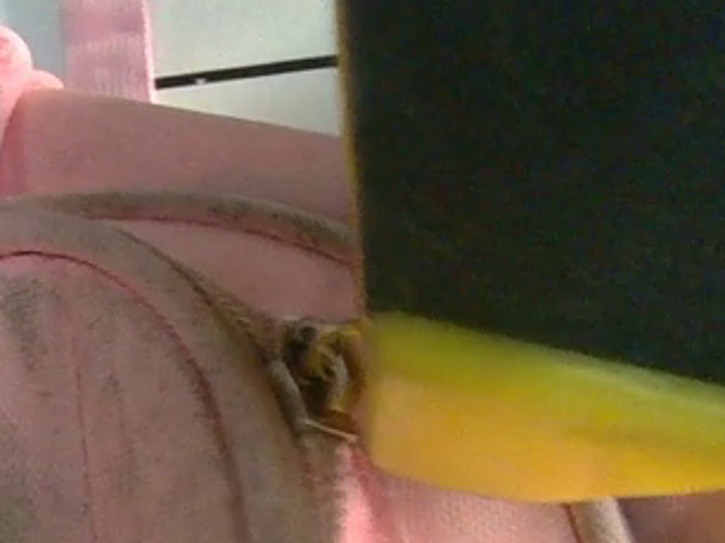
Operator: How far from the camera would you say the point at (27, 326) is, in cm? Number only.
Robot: 10.2
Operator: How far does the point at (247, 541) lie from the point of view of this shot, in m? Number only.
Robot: 0.083
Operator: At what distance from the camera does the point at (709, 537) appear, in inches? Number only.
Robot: 4.3
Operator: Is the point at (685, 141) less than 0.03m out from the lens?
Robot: no
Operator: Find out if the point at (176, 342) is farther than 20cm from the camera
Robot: no
